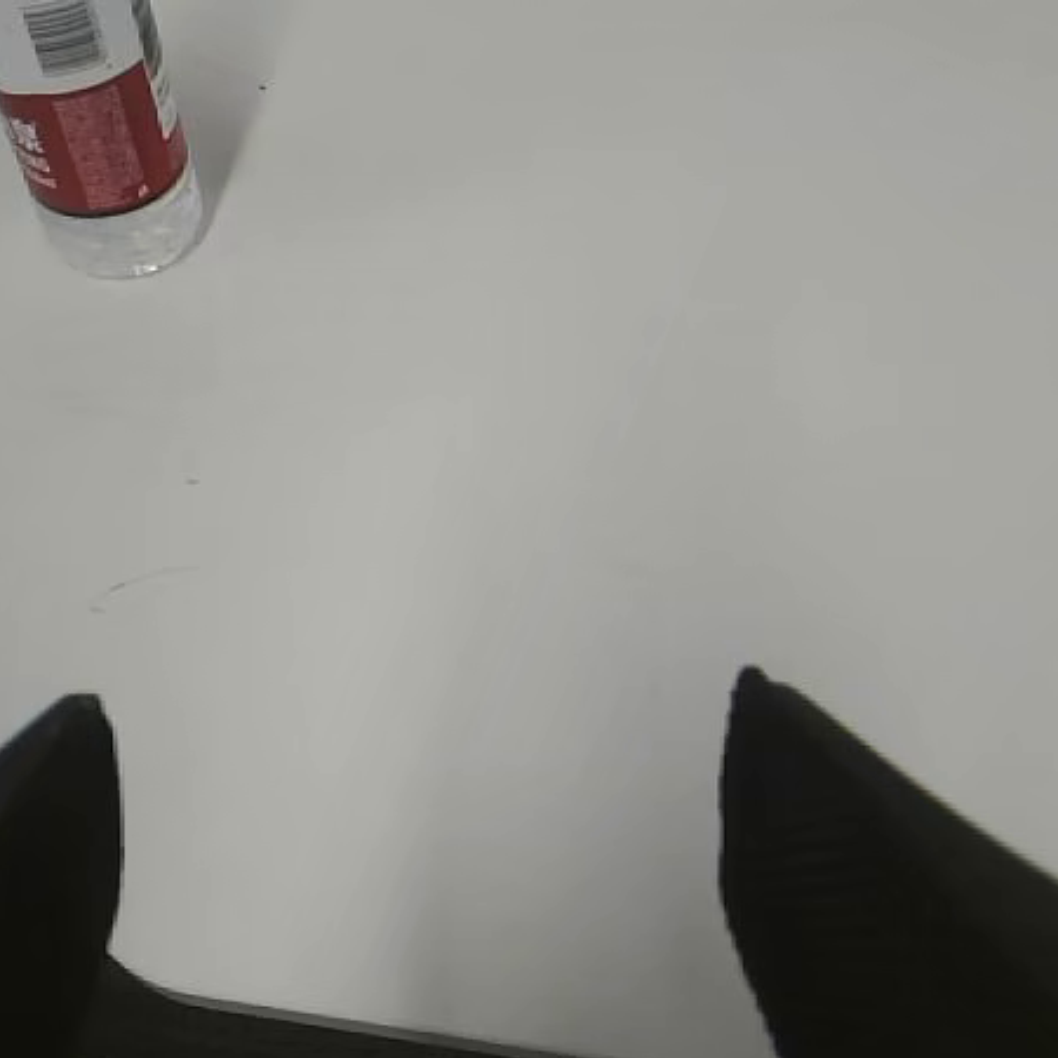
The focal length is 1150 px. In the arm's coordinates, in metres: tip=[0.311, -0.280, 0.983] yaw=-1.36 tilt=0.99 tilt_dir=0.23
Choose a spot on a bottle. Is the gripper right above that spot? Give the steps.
Bottle: at (99, 130)
Where the gripper would land: (427, 1053)
Gap right in the picture ~ -0.107 m
Gap up in the picture ~ 0.284 m
Picture right, in the arm's axes = (cos(yaw), sin(yaw)) = (cos(-1.36), sin(-1.36)) = (0.209, -0.978)
Picture up, in the arm's axes = (-sin(yaw), cos(yaw)) = (0.978, 0.209)
Move = gap right * picture right + gap up * picture up = -0.107 * (0.209, -0.978) + 0.284 * (0.978, 0.209) = (0.255, 0.164) m
New position = tip + move = (0.311, -0.280) + (0.255, 0.164) = (0.566, -0.116) m
Distance to move = sqrt(0.255**2 + 0.164**2) = 0.303 m
Lined up (within 0.02 m)? 0.303 >= 0.02, so no
